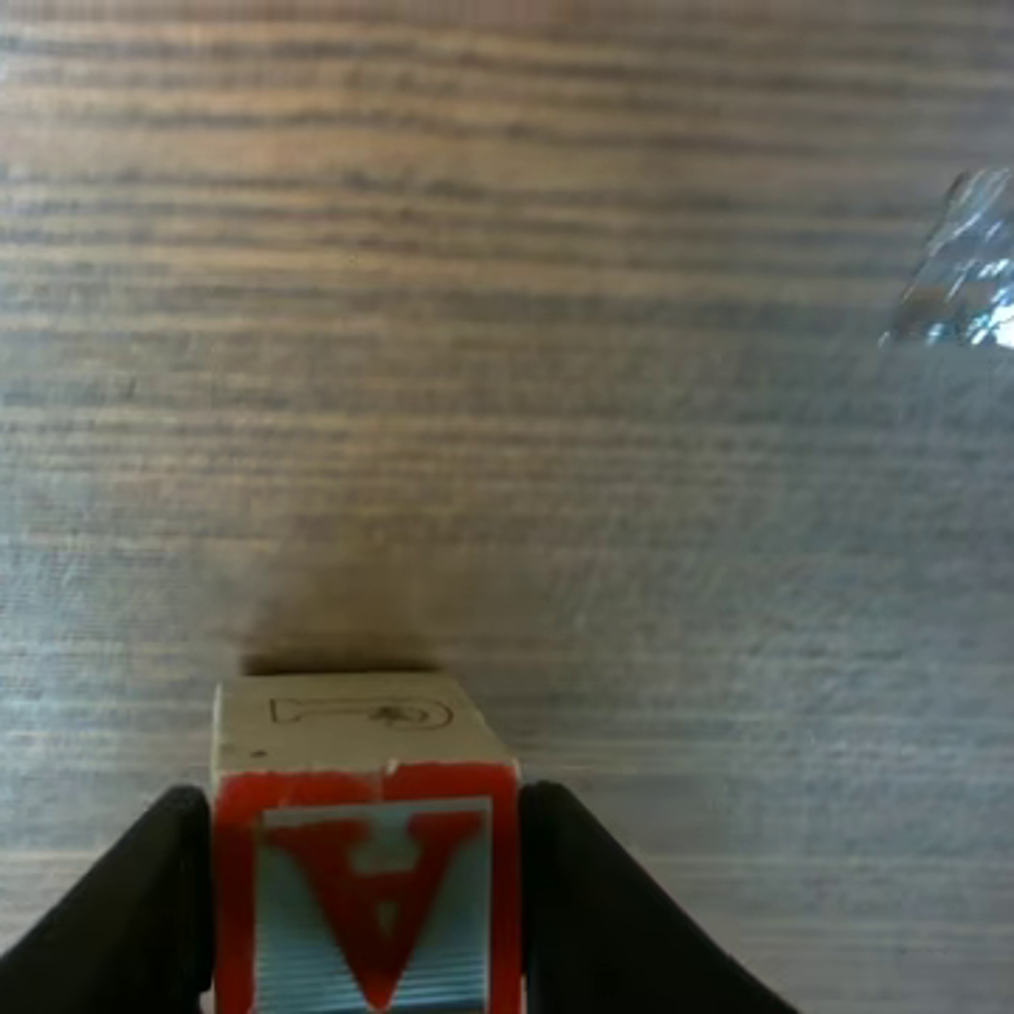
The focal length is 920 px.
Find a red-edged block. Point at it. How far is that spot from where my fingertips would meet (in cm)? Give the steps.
Where the fingertips would meet: at (364, 832), depth ≈ 9.5 cm
Red-edged block: at (364, 773), depth ≈ 8.3 cm
Ahead = object depth - fingertip depth = 8.3 - 9.5 = -1.2 cm
Right of the fingertips ≈ 0.0 cm
Down from the fingertips ≈ -1.0 cm
Straight-line distance = sqrt(ahead^2 + right^2 + down^2) = sqrt((-1.2)^2 + 0.0^2 + (-1.0)^2) = 1.6 cm
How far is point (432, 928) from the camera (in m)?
0.085
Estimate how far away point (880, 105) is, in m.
0.091
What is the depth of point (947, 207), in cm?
9.5
